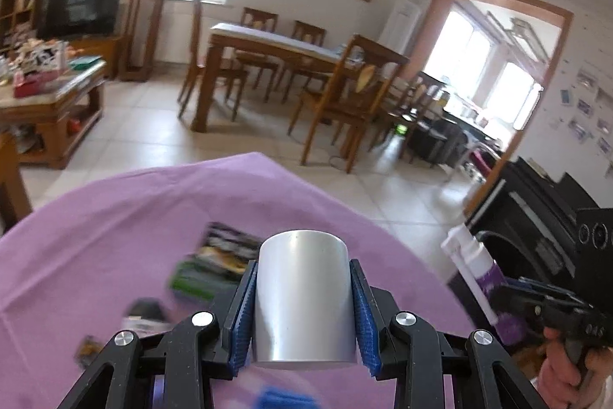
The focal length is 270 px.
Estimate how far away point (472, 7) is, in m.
2.339
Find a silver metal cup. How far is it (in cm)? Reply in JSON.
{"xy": [304, 328], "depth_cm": 7.9}
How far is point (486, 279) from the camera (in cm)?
14.8
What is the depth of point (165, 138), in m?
1.624
